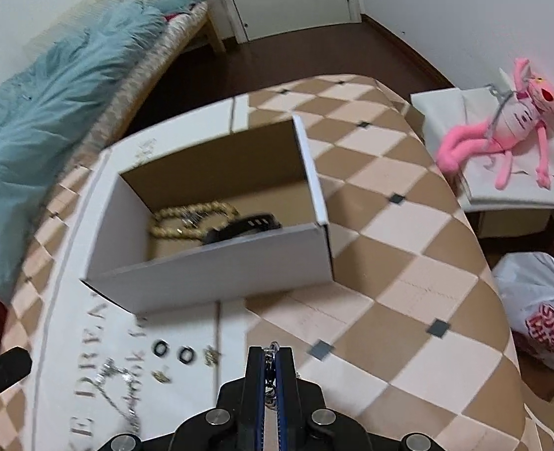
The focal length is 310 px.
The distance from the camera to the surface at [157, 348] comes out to 22.1 cm.
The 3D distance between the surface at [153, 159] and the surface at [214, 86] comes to 152.0 cm.
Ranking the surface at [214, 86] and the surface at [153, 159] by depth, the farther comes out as the surface at [214, 86].
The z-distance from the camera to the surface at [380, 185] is 27.0 cm.
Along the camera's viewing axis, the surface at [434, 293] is 19.4 cm out.
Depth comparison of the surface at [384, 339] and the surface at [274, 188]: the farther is the surface at [274, 188].
